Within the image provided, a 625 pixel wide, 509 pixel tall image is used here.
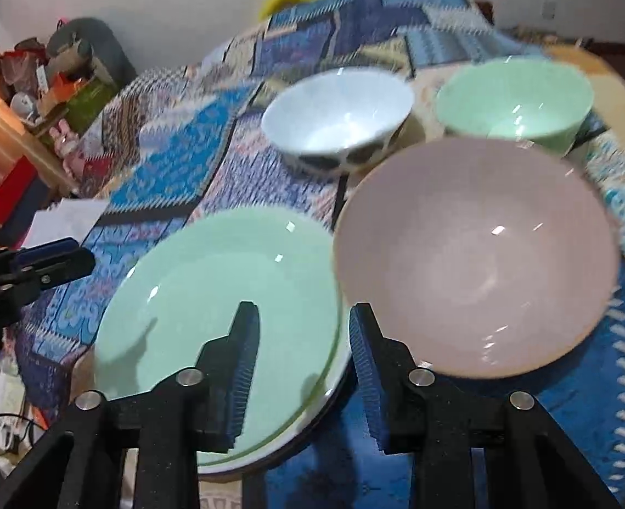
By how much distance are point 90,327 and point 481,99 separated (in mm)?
453

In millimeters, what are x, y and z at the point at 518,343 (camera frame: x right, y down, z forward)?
(102, 45, 143)

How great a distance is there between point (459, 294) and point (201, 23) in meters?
1.692

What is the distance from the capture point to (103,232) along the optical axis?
39.2 centimetres

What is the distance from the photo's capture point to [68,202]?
73.3 cm

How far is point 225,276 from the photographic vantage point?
0.803 feet

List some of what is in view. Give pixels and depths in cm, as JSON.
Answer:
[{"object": "mint-green plate", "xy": [212, 284], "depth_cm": 24.5}, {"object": "white plate", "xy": [300, 427], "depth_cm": 15.1}]

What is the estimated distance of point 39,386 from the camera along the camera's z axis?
26.3 cm

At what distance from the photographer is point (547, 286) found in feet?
0.507

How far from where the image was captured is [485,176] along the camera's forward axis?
0.198 m

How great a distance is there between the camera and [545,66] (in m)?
0.228

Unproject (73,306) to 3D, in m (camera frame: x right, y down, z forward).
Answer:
(-0.276, 0.066, 0.320)

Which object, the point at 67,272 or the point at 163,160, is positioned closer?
the point at 67,272

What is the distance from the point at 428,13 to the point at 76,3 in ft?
5.885

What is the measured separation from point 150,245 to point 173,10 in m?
1.532

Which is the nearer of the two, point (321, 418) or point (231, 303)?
point (321, 418)

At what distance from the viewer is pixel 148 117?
2.882ft

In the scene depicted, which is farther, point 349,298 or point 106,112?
point 106,112
